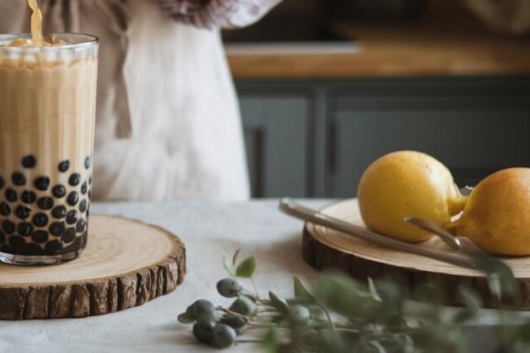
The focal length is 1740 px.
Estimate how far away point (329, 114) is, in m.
2.517
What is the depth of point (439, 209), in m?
1.504
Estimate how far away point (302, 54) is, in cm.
247.9
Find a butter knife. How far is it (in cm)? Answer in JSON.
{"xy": [374, 236], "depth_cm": 150.7}
